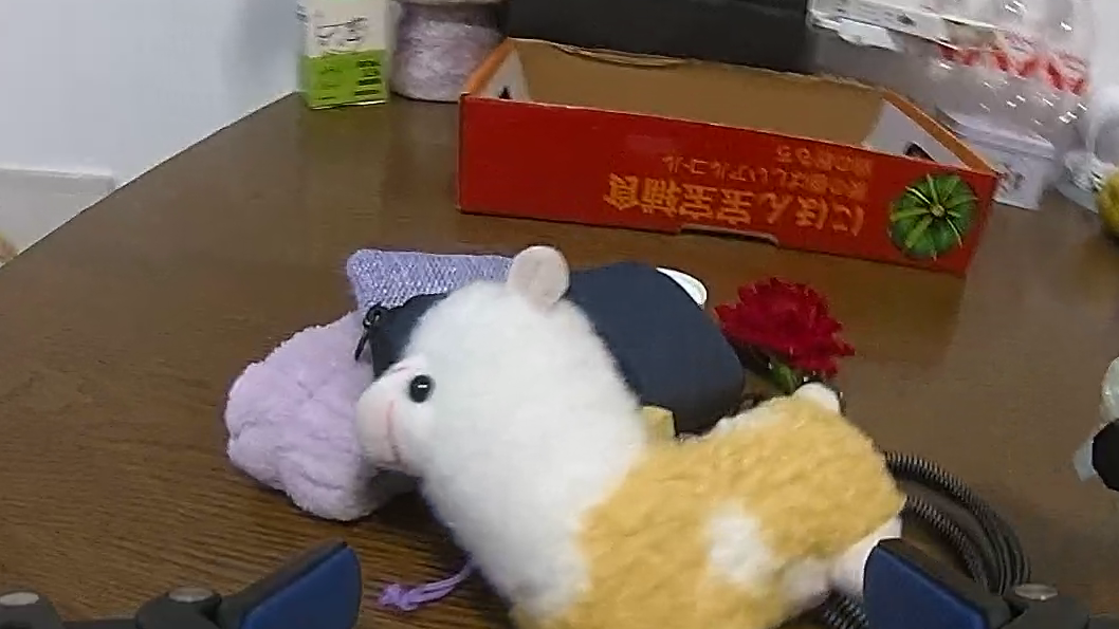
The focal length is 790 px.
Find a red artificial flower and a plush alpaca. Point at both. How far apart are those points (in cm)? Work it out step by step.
Red artificial flower: at (788, 324), depth ≈ 32.1 cm
Plush alpaca: at (618, 484), depth ≈ 16.8 cm
Offset across the image ≈ 8.2 cm
Depth offset = 32.1 - 16.8 = 15.3 cm
Straight-line distance = sqrt(offset across the image^2 + depth offset^2) = sqrt(8.2^2 + 15.3^2) = 17.4 cm
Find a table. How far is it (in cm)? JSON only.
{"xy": [88, 409], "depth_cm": 25.8}
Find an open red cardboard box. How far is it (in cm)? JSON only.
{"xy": [722, 176], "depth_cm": 43.5}
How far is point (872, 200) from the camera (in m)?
0.440
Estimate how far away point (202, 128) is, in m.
0.825
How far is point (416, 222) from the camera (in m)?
0.435
